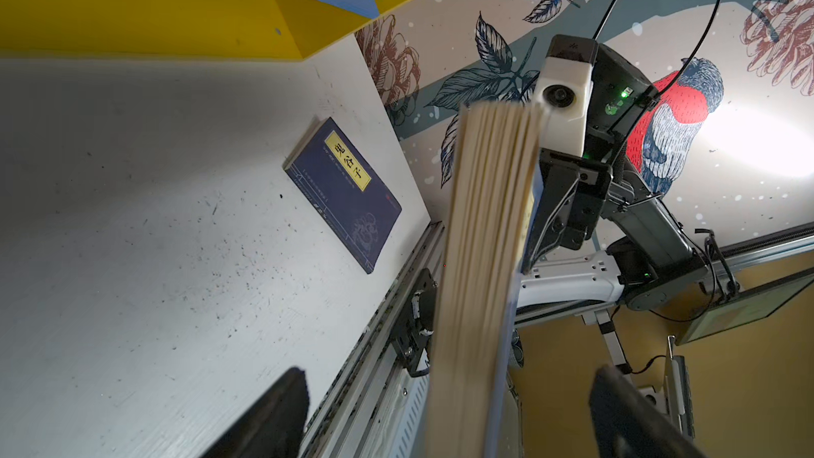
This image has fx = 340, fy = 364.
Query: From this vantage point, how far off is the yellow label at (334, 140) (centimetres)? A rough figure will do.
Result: Maybe 50 centimetres.
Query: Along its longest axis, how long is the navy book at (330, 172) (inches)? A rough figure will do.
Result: Around 7 inches, longest side.
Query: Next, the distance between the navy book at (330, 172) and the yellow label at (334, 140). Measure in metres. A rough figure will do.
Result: roughly 0.05 metres
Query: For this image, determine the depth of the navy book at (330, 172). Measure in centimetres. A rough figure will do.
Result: It's roughly 47 centimetres from the lens.
